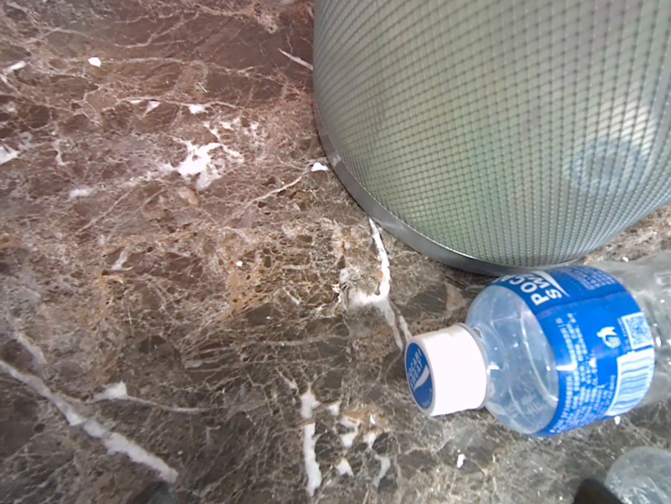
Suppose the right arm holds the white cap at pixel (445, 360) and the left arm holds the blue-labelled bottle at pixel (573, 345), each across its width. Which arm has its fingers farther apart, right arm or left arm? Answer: left arm
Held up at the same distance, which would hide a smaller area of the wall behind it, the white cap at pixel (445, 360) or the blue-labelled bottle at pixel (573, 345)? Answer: the white cap
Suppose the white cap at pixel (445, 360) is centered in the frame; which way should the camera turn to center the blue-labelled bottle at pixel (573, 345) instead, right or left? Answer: right
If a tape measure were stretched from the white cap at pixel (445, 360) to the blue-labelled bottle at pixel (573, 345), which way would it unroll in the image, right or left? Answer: right
